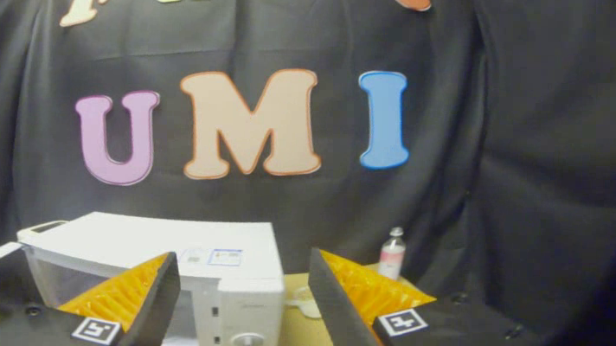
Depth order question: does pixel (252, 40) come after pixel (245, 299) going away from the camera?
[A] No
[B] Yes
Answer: B
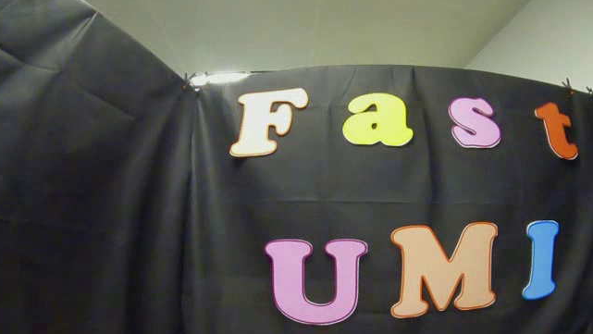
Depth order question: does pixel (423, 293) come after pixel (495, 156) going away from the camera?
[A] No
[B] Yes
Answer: A
